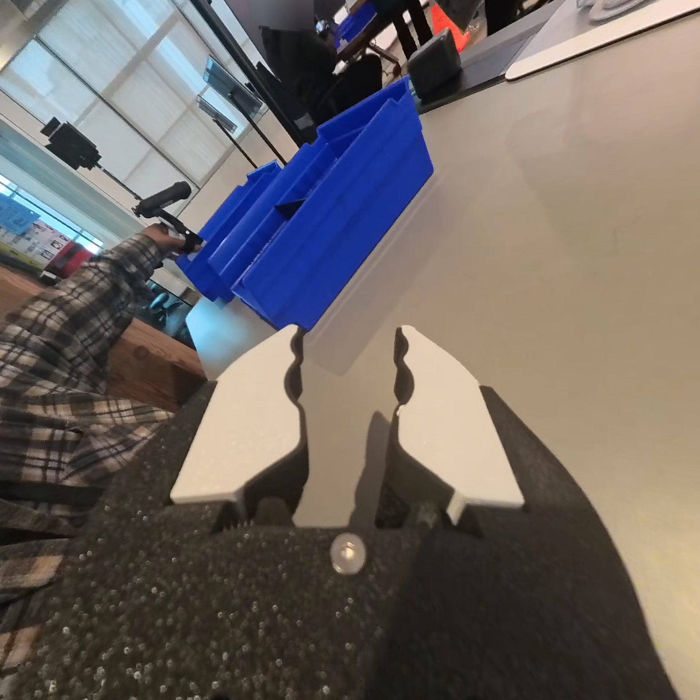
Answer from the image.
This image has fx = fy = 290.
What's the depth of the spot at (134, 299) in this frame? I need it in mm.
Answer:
The depth is 584 mm.
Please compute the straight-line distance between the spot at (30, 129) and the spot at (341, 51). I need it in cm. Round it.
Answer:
roughly 393 cm
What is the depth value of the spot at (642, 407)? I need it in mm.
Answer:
The depth is 139 mm.
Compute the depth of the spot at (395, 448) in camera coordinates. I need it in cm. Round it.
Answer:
It's 7 cm away.
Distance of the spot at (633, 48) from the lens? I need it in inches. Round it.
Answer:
Depth: 11 in.
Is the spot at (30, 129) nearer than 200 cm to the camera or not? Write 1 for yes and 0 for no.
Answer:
0
